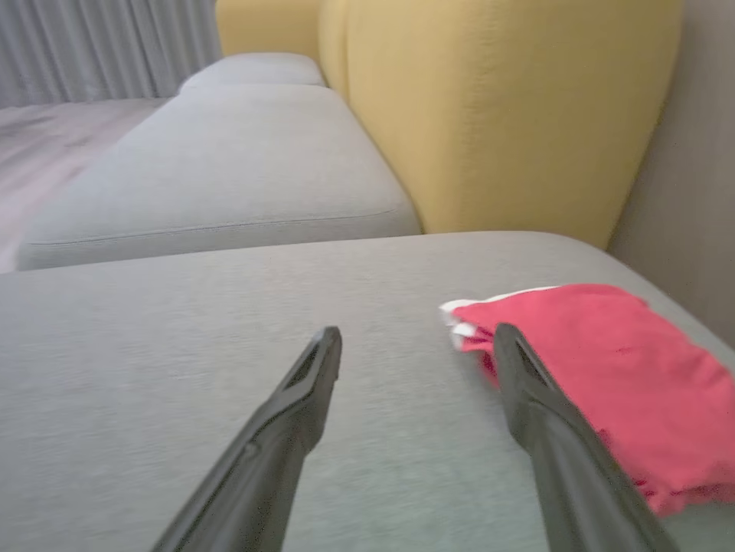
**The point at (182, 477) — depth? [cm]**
19.0 centimeters.

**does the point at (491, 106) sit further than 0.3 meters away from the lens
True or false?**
True.

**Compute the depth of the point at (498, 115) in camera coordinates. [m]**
0.466 meters.

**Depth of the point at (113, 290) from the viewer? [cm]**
33.3 centimeters.

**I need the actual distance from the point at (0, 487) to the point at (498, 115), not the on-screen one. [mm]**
533 millimeters.

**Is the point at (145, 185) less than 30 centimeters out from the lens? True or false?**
False.

